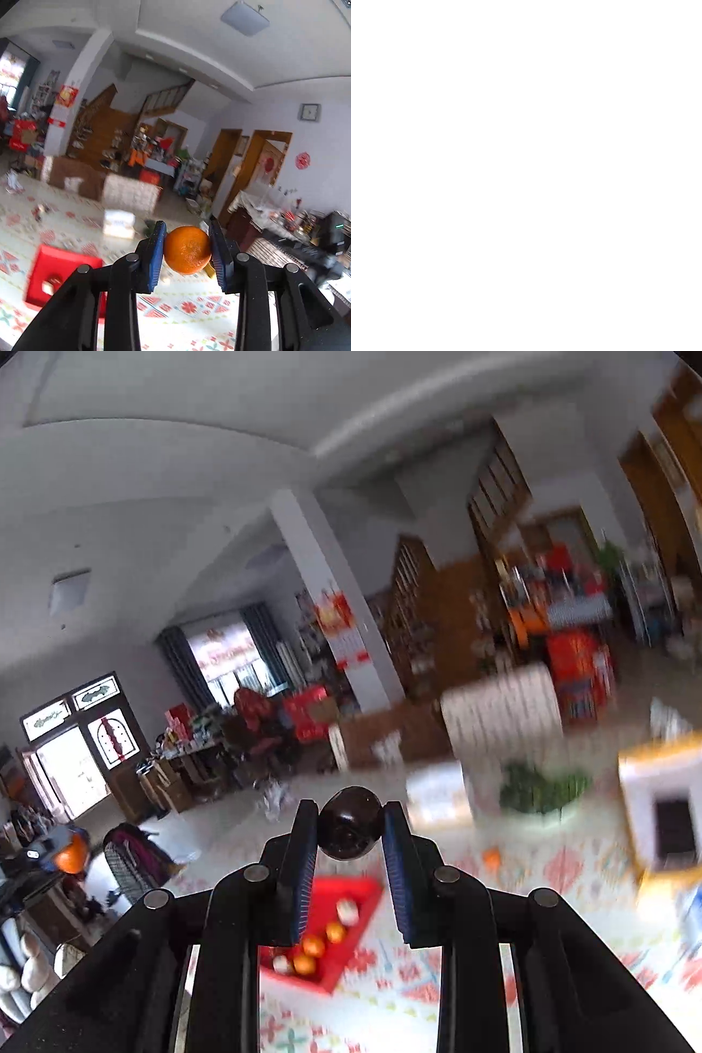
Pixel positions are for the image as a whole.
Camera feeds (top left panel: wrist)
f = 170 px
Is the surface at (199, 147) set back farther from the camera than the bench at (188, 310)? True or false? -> true
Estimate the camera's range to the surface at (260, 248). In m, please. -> 0.917m from the camera.
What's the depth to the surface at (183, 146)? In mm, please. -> About 5412mm.
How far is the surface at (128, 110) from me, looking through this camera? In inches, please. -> I'd say 188.7in.
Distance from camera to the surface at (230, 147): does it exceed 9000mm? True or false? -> false
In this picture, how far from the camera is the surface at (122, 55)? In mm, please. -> That's 3362mm.
